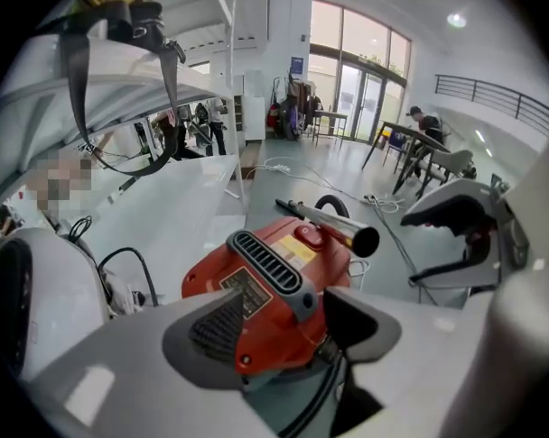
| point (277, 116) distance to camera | 3.1 m |
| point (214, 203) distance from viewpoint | 0.5 m |
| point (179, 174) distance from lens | 0.6 m |
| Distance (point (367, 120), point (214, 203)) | 5.6 m |
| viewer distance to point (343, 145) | 3.2 m |
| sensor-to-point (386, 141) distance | 3.2 m |
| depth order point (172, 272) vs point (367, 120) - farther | point (367, 120) |
